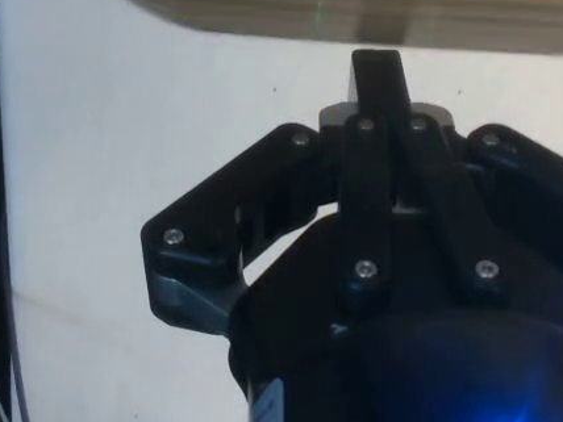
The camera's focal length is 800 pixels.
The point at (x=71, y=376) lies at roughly 74 cm from the camera.
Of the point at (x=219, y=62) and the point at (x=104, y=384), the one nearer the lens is the point at (x=219, y=62).
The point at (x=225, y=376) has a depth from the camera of 72 cm.
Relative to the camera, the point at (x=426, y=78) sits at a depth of 50 cm.
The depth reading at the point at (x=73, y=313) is 68 cm.
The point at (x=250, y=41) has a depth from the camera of 49 cm.
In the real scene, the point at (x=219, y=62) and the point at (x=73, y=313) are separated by 29 cm, point to point.
